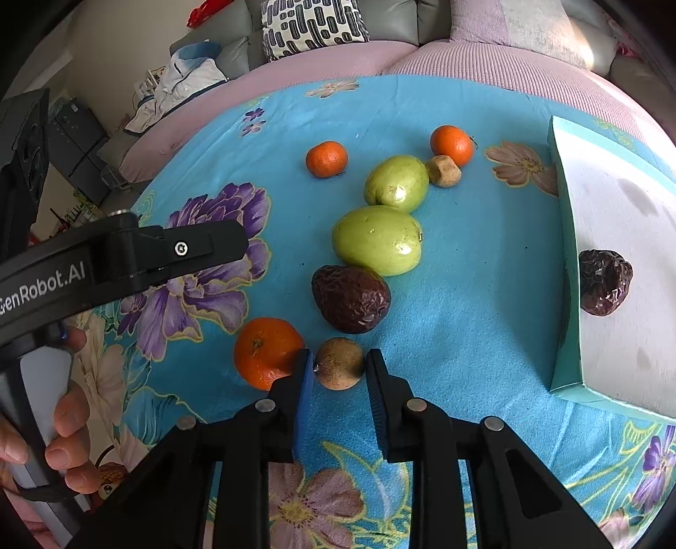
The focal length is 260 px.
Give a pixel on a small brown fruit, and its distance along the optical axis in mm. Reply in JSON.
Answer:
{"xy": [340, 368], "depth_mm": 115}

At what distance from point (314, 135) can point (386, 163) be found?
0.145m

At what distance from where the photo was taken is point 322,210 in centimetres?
18.4

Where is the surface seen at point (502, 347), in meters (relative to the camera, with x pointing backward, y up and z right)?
(-0.107, -0.028, 0.082)

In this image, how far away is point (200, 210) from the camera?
237mm

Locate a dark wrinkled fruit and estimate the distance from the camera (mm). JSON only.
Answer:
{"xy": [351, 299], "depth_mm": 119}

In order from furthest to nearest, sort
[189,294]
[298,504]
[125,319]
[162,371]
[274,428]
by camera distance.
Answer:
[125,319]
[189,294]
[162,371]
[298,504]
[274,428]

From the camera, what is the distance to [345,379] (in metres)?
0.116

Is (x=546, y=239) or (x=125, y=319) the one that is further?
(x=125, y=319)

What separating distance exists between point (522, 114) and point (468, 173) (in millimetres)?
154

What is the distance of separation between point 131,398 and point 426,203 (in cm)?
27.7

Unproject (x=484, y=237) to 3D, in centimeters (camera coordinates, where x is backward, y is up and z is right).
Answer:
(-13.7, 3.2, 9.0)

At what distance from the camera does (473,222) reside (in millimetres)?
144

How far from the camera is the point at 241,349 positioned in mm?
121

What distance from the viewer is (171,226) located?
244 mm

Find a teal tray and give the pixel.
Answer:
(568,254)

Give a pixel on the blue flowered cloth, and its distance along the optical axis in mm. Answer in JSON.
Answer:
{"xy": [465, 296], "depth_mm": 125}

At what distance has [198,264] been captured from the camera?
0.299ft

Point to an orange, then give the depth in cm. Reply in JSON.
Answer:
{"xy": [266, 353], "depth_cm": 11.7}

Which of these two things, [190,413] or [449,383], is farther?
[190,413]

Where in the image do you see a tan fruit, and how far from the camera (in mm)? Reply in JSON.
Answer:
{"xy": [442, 170], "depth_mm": 153}

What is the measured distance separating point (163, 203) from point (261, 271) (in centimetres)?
23.9

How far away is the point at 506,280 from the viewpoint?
12.1 centimetres
